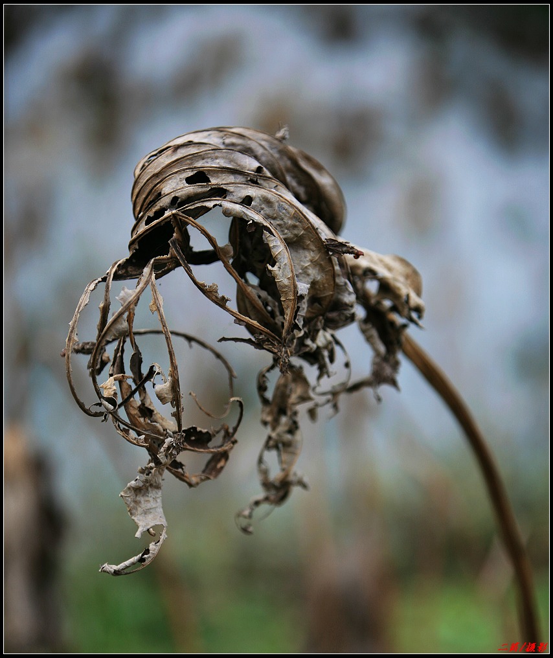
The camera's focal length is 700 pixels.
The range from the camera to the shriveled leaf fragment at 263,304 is 212 millimetres.
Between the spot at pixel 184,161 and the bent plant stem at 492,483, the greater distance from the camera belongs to the bent plant stem at 492,483.
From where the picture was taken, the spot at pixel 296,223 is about 201 millimetres away.
